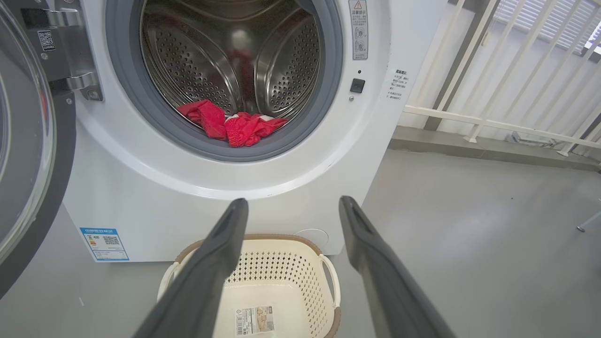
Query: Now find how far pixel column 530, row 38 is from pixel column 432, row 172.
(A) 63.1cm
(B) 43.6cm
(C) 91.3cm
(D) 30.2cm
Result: (C)
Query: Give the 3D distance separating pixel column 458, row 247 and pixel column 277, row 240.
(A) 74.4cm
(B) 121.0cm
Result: (A)
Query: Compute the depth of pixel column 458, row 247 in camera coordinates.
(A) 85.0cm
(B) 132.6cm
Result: (A)
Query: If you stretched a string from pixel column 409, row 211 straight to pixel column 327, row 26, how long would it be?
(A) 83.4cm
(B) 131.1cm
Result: (A)
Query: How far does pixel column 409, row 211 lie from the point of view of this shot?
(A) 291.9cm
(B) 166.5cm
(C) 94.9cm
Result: (C)
